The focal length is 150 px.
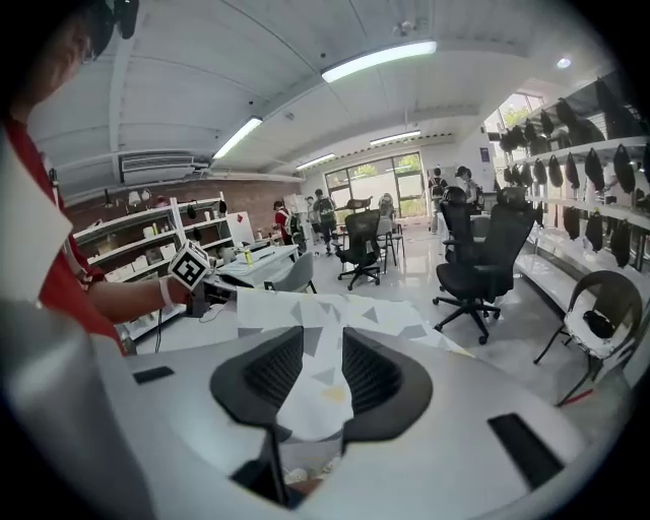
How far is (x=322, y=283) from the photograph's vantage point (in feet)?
7.806

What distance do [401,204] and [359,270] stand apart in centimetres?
356.7

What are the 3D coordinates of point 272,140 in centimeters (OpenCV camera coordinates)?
(-110.7, -244.3, 277.6)

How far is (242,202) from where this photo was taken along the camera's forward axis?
3.872m

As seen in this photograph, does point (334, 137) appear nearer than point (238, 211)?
Yes

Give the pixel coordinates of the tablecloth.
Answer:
[325, 314]

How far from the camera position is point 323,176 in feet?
16.715

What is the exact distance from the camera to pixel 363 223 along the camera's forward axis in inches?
70.33

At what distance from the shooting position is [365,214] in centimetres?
174.8

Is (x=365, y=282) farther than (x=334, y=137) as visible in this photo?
No

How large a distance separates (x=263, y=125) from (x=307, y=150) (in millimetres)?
1529

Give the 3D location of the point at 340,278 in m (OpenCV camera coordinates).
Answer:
(0.260, 0.387, 2.385)

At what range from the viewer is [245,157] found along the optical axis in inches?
125.23

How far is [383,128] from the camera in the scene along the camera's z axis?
8.470ft

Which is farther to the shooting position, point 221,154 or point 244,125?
point 221,154

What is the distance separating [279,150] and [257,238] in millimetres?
2443

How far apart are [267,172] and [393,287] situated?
15.094 ft

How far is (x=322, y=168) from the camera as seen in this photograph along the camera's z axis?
16.488 ft
